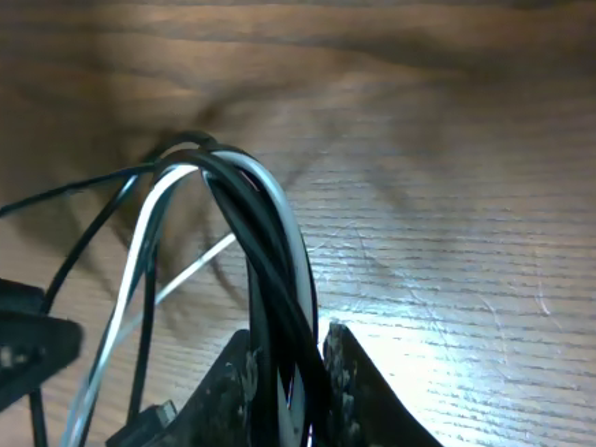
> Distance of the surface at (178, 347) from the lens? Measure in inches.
8.4
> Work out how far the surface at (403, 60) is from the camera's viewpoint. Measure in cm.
15.7
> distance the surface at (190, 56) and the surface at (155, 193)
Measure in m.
0.060
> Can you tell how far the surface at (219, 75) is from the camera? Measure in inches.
7.1
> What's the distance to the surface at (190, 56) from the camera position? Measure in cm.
18.3
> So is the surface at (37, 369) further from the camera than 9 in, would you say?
no
